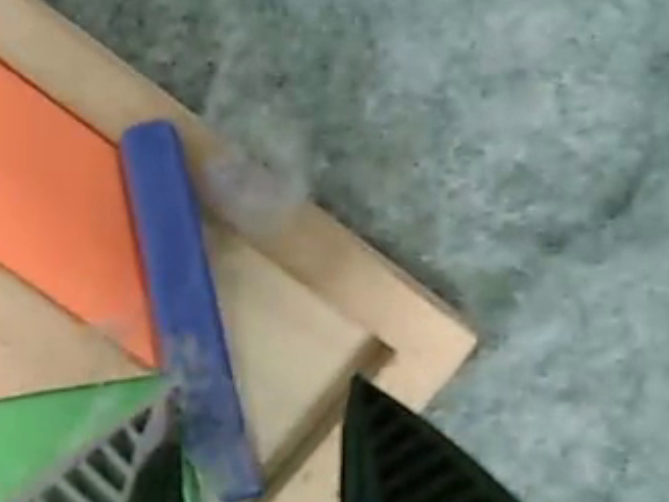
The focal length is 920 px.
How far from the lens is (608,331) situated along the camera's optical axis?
158mm

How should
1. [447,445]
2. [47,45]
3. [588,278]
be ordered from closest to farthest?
[447,445] → [47,45] → [588,278]

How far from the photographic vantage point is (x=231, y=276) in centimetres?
15.0

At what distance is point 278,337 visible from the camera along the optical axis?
15.3 centimetres

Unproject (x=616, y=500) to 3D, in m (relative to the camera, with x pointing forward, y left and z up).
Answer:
(0.166, -0.050, -0.045)

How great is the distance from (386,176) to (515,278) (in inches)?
1.09

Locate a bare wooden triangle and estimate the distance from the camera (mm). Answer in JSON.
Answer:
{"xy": [7, 333], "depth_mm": 143}

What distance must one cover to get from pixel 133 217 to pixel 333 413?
0.156 ft

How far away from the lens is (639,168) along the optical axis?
0.15 m

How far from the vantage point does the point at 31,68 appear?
13.3cm

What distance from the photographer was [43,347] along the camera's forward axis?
0.14 m

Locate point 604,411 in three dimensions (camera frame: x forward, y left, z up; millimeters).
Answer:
(162, -47, -28)

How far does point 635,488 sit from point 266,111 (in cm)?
9.3

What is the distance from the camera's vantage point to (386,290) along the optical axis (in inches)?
5.73

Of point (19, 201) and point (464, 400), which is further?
point (464, 400)

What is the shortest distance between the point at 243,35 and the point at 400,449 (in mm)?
70

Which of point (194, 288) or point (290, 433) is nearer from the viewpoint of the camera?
point (194, 288)

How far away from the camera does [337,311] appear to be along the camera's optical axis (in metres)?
0.15

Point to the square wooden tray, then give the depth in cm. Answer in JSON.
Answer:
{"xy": [415, 347], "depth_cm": 14.8}
